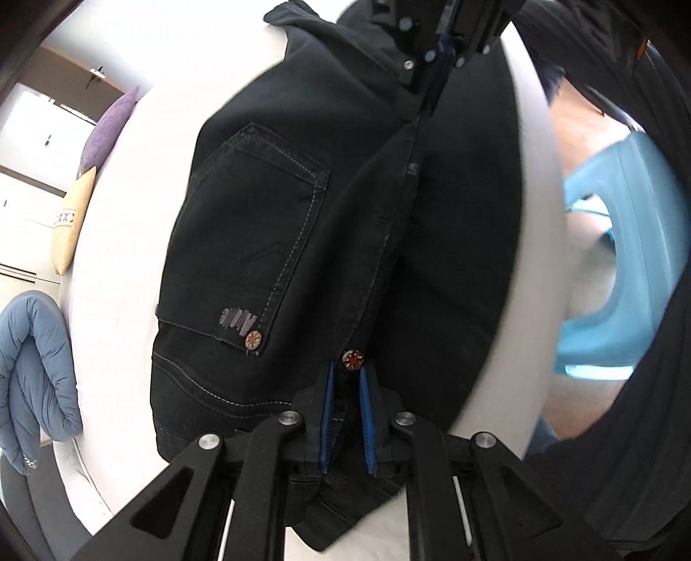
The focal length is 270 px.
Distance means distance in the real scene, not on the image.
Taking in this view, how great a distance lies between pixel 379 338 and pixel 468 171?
0.121m

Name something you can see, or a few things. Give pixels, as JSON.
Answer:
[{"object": "folded blue quilt", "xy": [34, 370]}, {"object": "purple cushion", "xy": [110, 129]}, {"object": "light blue plastic stool", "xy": [626, 241]}, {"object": "beige cushion", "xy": [71, 225]}]

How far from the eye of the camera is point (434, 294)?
0.138 metres

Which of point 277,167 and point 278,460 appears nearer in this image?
point 278,460

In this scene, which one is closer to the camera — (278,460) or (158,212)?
(278,460)

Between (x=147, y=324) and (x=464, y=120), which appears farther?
(x=147, y=324)

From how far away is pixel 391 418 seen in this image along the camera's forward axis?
3.09 inches

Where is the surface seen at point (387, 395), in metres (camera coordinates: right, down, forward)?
(0.016, 0.037, 0.095)

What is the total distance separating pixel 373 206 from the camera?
0.138m

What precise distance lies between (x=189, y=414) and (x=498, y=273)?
0.208 metres

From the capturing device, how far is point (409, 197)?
13.4 centimetres

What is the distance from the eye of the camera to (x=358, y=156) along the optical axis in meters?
0.149

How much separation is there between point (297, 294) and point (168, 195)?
0.984 feet

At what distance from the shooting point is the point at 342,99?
0.149m

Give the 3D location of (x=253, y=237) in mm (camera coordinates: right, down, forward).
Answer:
(-56, -37, 151)

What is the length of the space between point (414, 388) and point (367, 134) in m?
0.159

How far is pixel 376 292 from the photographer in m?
0.130

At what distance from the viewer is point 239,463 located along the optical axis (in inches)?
2.46
